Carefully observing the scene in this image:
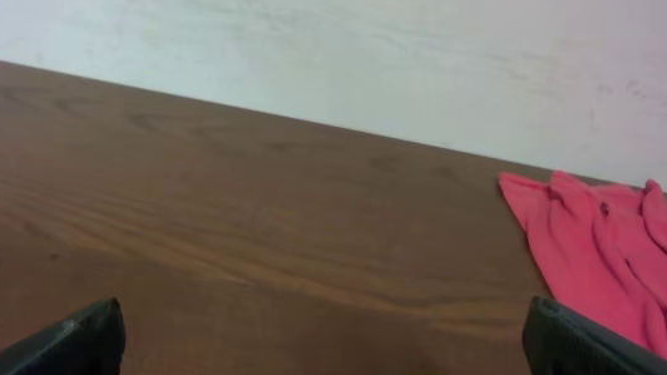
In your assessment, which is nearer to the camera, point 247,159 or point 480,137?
point 247,159

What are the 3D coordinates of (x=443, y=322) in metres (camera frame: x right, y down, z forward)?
(0.085, 0.105, 0.319)

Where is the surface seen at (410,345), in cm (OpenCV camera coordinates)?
(5.5, 11.4, 29.5)

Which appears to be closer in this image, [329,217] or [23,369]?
[23,369]

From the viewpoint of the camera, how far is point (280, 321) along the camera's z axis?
29.5 cm

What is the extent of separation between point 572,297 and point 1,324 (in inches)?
17.40

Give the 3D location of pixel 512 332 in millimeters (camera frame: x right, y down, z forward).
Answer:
(139, 113, 322)

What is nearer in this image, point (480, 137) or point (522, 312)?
point (522, 312)

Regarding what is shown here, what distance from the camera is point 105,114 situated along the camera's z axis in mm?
530

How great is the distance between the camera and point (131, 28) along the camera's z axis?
59.5cm

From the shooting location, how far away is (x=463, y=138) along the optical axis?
59.5cm

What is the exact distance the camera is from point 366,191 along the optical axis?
1.530 feet

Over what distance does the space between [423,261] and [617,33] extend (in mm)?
386

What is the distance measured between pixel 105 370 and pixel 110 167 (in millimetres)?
392

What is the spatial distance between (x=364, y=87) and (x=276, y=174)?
204 mm

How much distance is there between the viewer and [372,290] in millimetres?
337

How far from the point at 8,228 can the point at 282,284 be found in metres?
0.234

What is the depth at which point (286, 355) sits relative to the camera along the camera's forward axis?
273 millimetres

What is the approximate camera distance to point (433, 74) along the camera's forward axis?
0.556 m

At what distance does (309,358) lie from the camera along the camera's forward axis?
27.4cm

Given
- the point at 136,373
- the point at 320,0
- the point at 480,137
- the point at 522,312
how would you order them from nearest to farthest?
the point at 136,373
the point at 522,312
the point at 320,0
the point at 480,137

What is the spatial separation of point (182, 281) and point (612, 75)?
0.559m

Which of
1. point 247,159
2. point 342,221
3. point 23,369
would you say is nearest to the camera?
point 23,369
